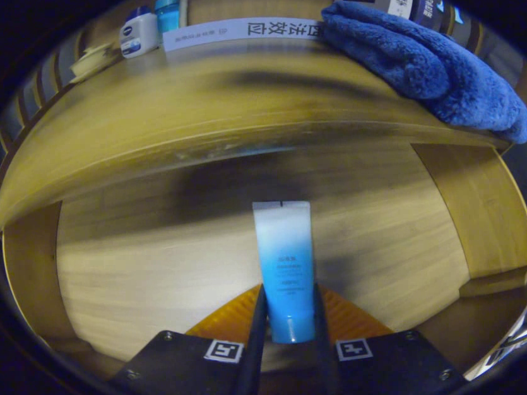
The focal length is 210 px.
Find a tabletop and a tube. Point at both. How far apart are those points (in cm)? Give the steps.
Tabletop: pixel (167, 116), depth ≈ 6.2 cm
Tube: pixel (284, 261), depth ≈ 13.2 cm
Gap in the image plane ≈ 9.2 cm
Depth gap = 13.2 - 6.2 = 7.0 cm
Distance = sqrt(gap in the image plane^2 + depth gap^2) = sqrt(9.2^2 + 7.0^2) = 11.6 cm
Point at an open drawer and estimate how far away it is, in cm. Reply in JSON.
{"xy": [136, 261], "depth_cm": 14.2}
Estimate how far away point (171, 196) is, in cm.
16.4
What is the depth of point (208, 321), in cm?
8.7
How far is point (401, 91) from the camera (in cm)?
7.8
